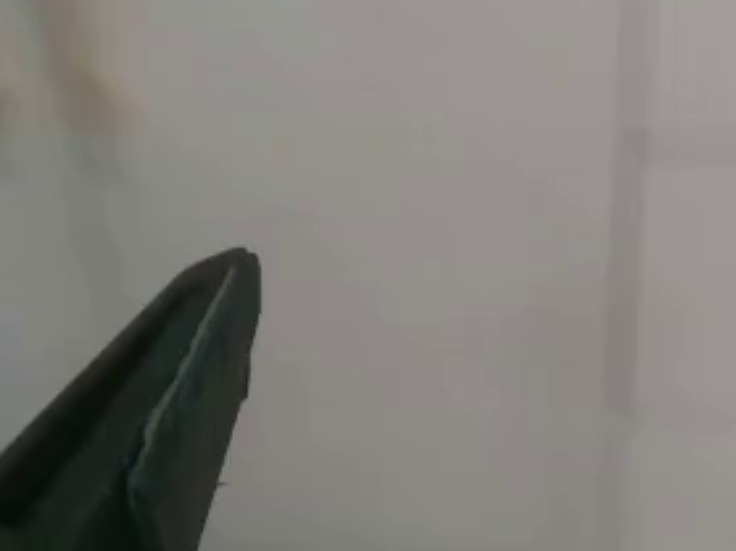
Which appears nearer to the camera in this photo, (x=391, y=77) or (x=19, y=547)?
(x=19, y=547)

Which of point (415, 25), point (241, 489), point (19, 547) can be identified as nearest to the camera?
point (19, 547)

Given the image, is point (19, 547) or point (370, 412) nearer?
point (19, 547)

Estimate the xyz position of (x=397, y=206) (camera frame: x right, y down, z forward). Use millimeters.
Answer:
(23, -50, 633)

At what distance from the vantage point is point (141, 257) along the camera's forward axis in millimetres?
700

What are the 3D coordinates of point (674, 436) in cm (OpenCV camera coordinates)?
(25.8, 13.6, 69.8)

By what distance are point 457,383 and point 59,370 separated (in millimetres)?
334

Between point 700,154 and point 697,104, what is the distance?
3.7 cm

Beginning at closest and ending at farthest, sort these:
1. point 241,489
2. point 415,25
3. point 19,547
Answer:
1. point 19,547
2. point 415,25
3. point 241,489

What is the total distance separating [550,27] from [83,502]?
50.3 cm

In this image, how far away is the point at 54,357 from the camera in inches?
30.31

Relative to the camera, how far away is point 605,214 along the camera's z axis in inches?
23.67

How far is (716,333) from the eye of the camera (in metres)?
0.637

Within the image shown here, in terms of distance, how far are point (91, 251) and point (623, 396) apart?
433 millimetres

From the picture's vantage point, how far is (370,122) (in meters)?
0.603

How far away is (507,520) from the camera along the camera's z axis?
0.787 meters

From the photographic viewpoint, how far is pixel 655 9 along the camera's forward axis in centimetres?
51.1

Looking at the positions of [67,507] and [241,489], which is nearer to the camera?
[67,507]

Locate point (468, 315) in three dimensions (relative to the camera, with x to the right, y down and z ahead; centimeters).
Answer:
(7.9, 3.1, 67.1)

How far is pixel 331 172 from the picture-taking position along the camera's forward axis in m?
0.629

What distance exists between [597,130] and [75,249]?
407mm

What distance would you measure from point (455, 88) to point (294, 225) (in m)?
0.163

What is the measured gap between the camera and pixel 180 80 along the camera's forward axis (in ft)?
2.022
